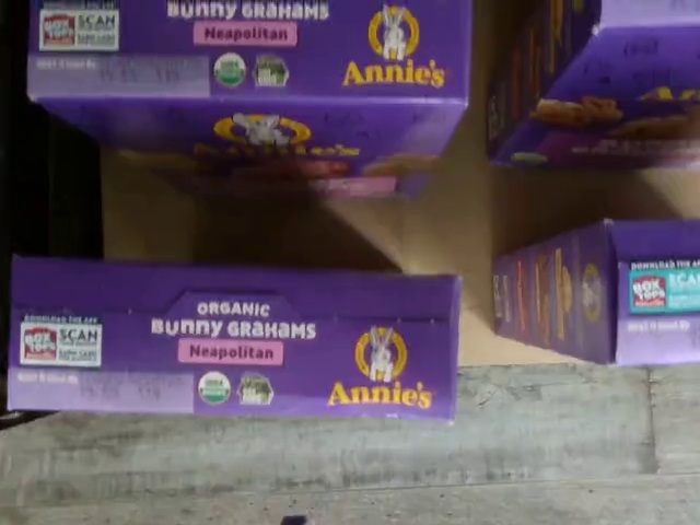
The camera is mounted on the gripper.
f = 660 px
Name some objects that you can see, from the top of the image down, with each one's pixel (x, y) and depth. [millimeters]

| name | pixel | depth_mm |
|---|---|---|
| purple cracker box | [588, 83] | 255 |
| purple cracker box | [364, 97] | 204 |
| purple cracker box | [622, 292] | 198 |
| purple cracker box | [85, 336] | 199 |

